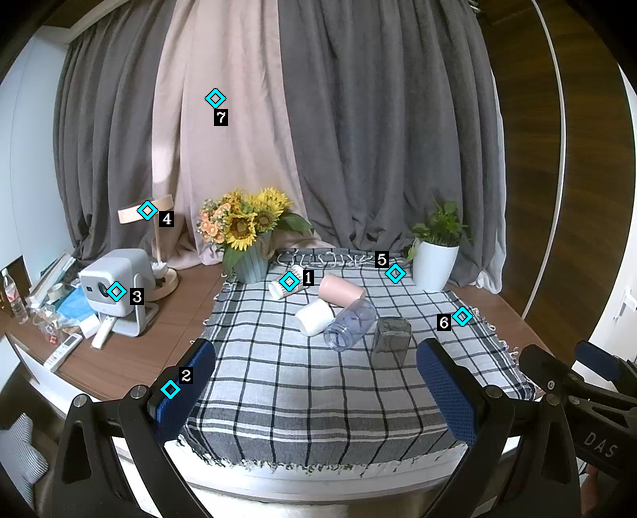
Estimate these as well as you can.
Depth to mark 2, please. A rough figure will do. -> Roughly 7 centimetres from the viewpoint.
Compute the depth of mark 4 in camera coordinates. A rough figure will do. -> Maybe 52 centimetres.
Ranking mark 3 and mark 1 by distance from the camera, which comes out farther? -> The more distant is mark 1.
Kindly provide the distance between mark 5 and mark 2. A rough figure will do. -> Estimated: 80 centimetres.
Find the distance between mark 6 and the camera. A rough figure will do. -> Close to 57 centimetres.
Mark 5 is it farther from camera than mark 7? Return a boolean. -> True
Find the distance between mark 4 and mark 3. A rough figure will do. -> Just about 24 centimetres.
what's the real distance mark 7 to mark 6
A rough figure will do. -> 96 centimetres or so.
